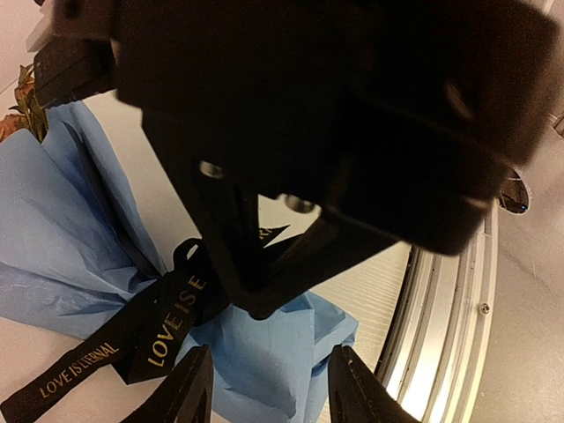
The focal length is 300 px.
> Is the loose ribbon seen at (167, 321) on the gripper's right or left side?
left
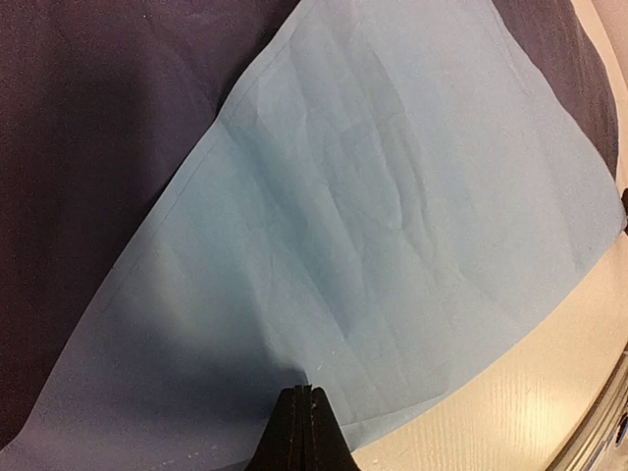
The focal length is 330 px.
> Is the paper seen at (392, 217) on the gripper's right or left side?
right
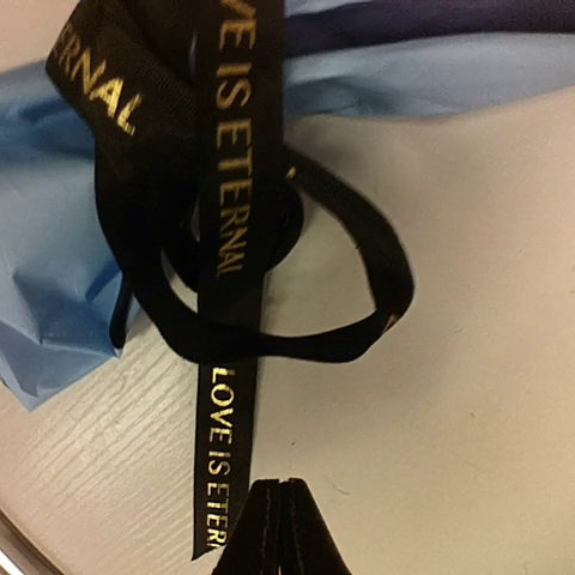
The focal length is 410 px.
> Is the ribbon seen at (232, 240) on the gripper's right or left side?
left
